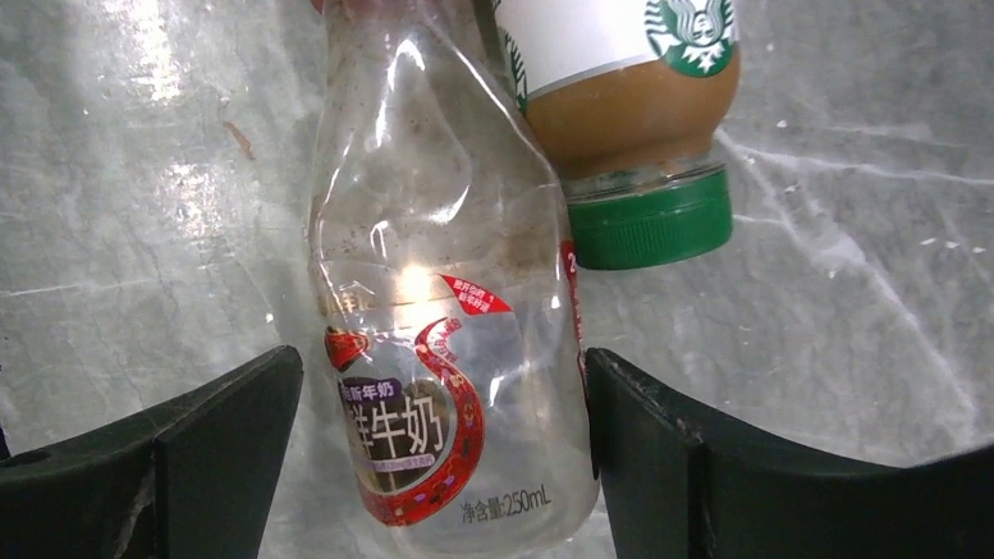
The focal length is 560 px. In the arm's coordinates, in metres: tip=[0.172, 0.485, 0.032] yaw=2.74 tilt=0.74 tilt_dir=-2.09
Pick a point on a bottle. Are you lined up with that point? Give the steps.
Bottle: pixel (443, 250)
Where the gripper would land, going straight down: (441, 361)
Offset right in the picture ≈ -0.001 m
Offset up in the picture ≈ 0.031 m
Picture right, in the arm's axes = (cos(yaw), sin(yaw)) = (cos(2.74), sin(2.74)) = (-0.920, 0.391)
Picture up, in the arm's axes = (-sin(yaw), cos(yaw)) = (-0.391, -0.920)
Move = offset right × picture right + offset up × picture up = -0.001 × (-0.920, 0.391) + 0.031 × (-0.391, -0.920) = (-0.011, -0.029) m
Goal = tip + move = (0.172, 0.485) + (-0.011, -0.029) = (0.161, 0.456) m
Length of the move = √((-0.011)² + (-0.029)²) = 0.031 m
Lined up (within 0.02 m)? 0.031 ≥ 0.02, so no
